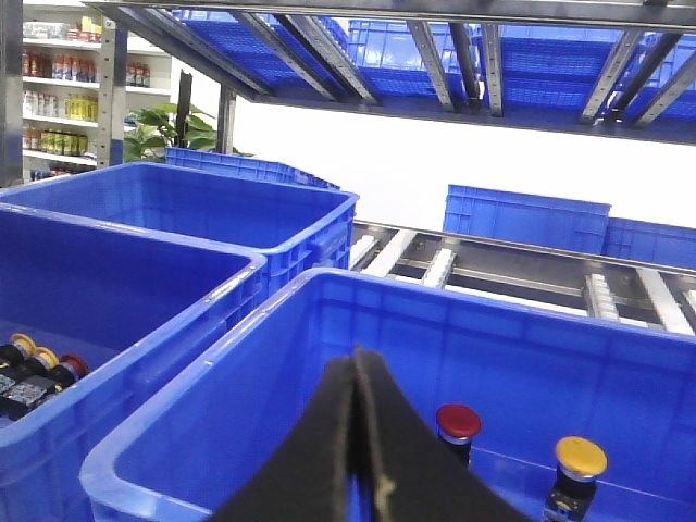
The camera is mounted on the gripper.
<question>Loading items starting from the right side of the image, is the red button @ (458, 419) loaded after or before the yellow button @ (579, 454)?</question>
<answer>After</answer>
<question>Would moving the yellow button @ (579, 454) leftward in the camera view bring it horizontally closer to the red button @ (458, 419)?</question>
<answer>Yes</answer>
